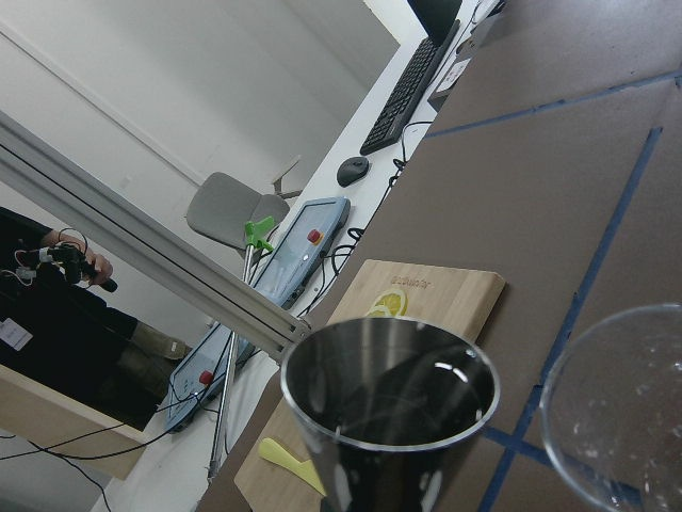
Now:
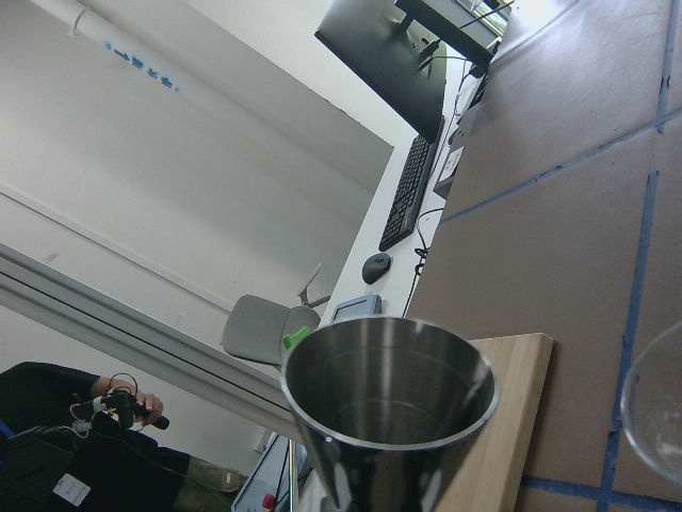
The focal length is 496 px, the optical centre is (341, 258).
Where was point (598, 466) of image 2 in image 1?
[514, 413]
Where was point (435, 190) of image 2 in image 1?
[429, 100]
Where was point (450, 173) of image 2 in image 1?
[449, 85]
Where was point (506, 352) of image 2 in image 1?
[456, 285]
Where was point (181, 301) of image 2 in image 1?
[150, 166]
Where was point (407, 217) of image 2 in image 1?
[395, 124]
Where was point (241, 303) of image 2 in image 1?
[212, 180]
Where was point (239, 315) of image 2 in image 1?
[208, 191]
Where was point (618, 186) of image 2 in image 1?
[616, 135]
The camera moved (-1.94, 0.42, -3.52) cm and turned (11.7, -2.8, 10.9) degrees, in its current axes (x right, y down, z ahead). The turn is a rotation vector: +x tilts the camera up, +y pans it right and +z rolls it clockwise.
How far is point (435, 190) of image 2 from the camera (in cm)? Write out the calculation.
Same point in image 1: (429, 100)
Lens distortion: small
With the camera's turn undone = (429, 100) rotated by (-11.7, 2.8, -10.9) degrees = (429, 189)
Parallax in x = 429 - 435 = -6 px, too small to triangulate
Estimated depth ~ 107.7 cm
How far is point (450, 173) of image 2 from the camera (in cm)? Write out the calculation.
Same point in image 1: (449, 85)
Lens distortion: small
With the camera's turn undone = (449, 85) rotated by (-11.7, 2.8, -10.9) degrees = (444, 172)
Parallax in x = 444 - 450 = -6 px, too small to triangulate
Estimated depth ~ 103.8 cm
